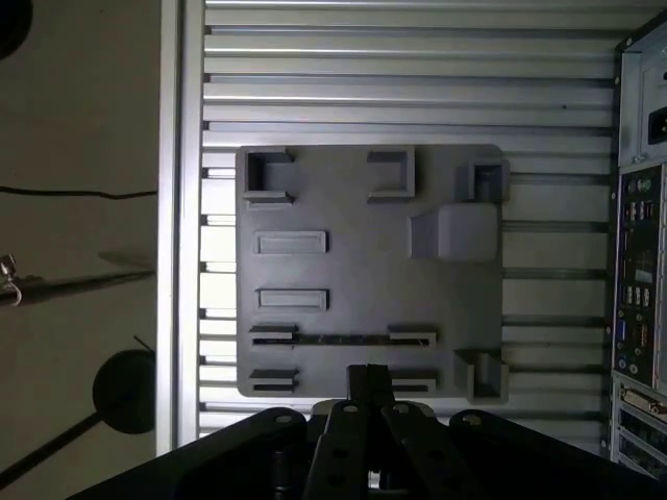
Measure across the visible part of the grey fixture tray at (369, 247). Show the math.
True size ≈ 21.4 cm
Opposite edges: (238, 273), (501, 273)
Apparent size = 501 - 238 = 263 px
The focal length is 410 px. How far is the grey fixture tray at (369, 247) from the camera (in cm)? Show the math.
Distance = focal length · true size / apparent size = 410 · 21.4 / 263 = 33.4 cm
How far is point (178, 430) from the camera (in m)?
0.35
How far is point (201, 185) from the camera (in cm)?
34.5
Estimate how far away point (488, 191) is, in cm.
32.0
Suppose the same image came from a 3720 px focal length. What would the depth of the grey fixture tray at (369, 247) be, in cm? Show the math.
Distance = focal length · true size / apparent size = 3720 · 21.4 / 263 = 302.7 cm
